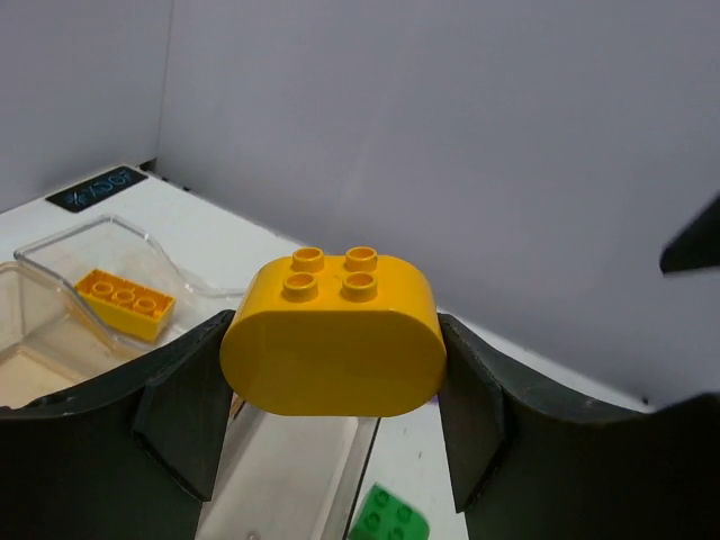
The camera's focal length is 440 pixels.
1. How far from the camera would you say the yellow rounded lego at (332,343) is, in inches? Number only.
4.6
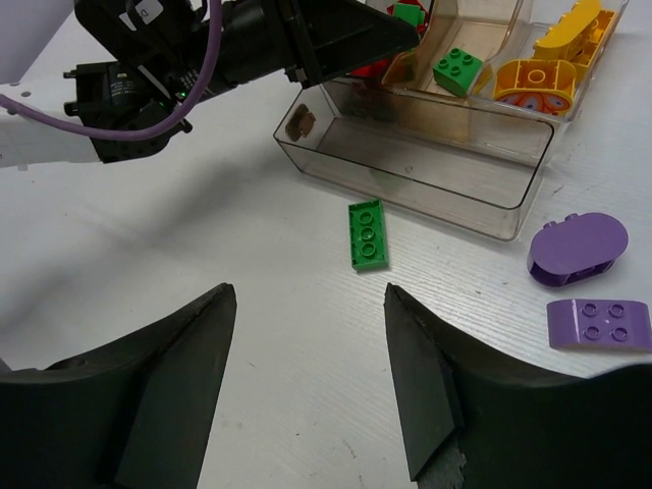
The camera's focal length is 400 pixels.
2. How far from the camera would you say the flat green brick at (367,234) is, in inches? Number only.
14.6
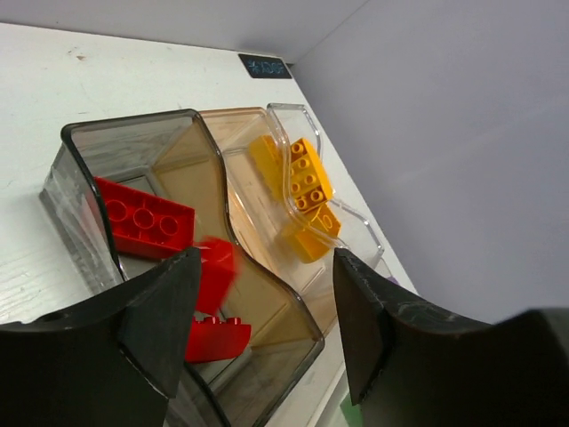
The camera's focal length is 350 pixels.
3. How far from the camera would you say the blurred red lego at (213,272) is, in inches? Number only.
7.5
